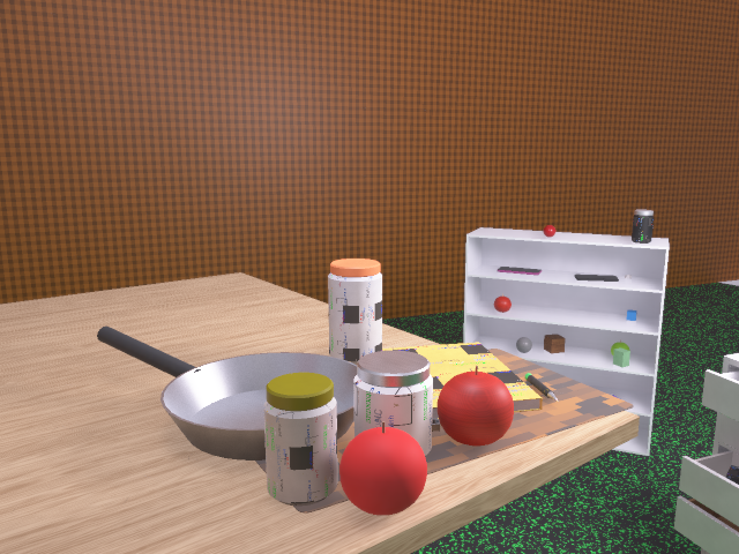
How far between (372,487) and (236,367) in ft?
1.196

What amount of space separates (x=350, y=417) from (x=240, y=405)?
6.68 inches

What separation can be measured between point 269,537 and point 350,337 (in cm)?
42.6

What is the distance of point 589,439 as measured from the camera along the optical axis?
2.354 ft

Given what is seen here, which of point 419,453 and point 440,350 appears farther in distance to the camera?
point 440,350

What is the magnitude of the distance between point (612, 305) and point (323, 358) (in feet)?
5.673

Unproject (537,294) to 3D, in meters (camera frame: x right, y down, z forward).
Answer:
(0.637, 0.069, 2.419)

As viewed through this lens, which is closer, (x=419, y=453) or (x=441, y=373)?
(x=419, y=453)

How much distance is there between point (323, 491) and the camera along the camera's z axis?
594mm

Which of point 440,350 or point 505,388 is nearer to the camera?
point 505,388

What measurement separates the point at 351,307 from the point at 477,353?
0.656 ft

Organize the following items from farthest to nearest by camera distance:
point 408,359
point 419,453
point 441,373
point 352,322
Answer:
point 352,322
point 441,373
point 408,359
point 419,453

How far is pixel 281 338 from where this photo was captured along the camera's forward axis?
1.093 meters

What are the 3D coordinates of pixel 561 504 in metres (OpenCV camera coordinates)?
(0.569, 0.676, 1.884)

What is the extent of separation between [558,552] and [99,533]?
1.415 meters

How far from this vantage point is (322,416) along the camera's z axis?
579 millimetres

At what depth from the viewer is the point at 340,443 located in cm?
71.4

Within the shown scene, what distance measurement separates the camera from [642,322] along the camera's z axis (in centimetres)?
219.9

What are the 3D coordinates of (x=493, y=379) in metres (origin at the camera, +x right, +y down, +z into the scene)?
(0.135, 0.111, 0.695)

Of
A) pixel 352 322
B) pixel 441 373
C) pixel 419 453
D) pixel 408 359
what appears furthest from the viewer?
pixel 352 322

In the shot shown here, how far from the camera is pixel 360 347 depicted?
95.6cm

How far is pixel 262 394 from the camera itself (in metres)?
0.845

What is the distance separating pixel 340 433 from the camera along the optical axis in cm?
71.7
